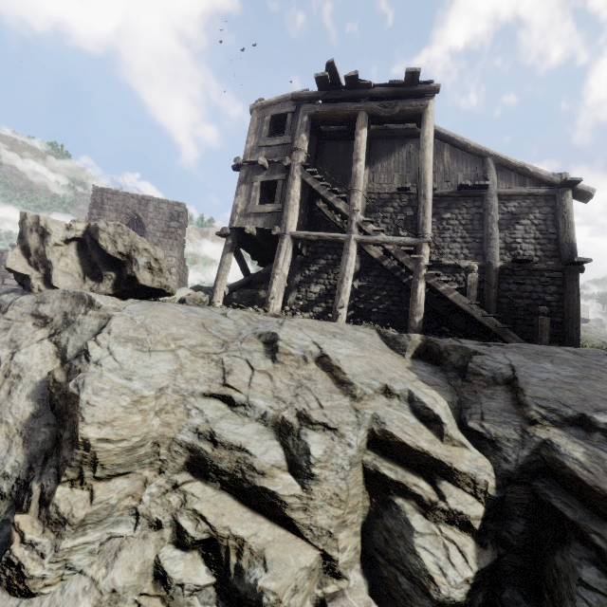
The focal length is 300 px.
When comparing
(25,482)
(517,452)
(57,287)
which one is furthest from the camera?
(57,287)

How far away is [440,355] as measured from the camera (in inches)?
305

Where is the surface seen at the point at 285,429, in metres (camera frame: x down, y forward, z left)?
(2.01, 4.86, 0.30)

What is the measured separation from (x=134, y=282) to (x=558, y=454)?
9.02m

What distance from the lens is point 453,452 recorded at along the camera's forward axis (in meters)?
4.91

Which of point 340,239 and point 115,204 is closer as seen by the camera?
point 340,239

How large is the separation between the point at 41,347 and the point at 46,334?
34 cm

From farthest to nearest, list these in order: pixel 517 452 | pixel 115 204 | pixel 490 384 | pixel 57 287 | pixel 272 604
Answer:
pixel 115 204 > pixel 57 287 > pixel 490 384 > pixel 517 452 > pixel 272 604

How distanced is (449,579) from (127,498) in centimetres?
450

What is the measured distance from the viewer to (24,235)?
25.9 feet

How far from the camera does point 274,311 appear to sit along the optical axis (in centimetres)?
1041

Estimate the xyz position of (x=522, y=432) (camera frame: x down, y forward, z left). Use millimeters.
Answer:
(2155, 5090, -3666)

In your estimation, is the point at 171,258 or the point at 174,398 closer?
the point at 174,398

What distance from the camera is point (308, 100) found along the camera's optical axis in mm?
11516

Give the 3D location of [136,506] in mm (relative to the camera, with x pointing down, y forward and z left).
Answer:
(2794, 4168, 2299)

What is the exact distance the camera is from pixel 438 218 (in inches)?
472

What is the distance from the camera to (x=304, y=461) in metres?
4.54

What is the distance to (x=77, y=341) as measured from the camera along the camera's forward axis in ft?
18.6

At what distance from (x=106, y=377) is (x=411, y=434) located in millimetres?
4849

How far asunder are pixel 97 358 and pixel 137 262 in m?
3.22

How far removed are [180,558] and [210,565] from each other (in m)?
0.41

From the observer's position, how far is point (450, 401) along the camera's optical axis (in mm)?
6008

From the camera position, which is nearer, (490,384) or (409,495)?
(409,495)
